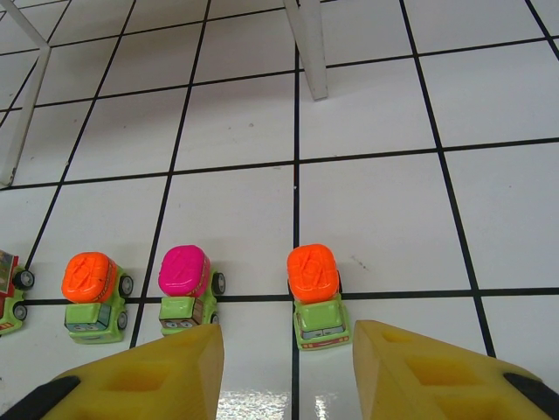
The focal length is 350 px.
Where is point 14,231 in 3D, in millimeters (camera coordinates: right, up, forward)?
(-210, -14, 271)

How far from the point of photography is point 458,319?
0.184 metres

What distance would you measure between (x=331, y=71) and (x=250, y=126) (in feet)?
0.284

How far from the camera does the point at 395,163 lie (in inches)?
9.40

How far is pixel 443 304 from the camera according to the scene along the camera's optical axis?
18.9cm

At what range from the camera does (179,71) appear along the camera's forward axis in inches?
13.12

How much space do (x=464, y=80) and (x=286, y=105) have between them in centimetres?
13.9

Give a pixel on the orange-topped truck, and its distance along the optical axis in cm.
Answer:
(316,293), 17.0 cm

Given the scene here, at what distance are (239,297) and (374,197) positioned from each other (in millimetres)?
109

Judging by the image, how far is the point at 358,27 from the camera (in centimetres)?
31.7

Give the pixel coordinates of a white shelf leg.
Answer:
(307, 48)

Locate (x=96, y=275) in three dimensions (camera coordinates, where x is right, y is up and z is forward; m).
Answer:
(-0.106, -0.035, 0.198)

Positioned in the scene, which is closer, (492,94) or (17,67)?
(492,94)

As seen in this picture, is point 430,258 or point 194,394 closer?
point 194,394

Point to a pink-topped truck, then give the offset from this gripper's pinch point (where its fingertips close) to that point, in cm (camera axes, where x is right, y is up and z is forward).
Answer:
[185, 284], offset (-5.2, -0.4, 9.2)

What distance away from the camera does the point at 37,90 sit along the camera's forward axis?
1.179 ft

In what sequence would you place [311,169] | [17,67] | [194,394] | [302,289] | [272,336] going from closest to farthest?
[194,394] → [302,289] → [272,336] → [311,169] → [17,67]

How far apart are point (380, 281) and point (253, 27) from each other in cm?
28.3

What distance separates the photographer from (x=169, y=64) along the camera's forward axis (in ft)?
1.121

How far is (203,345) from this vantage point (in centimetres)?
7.7
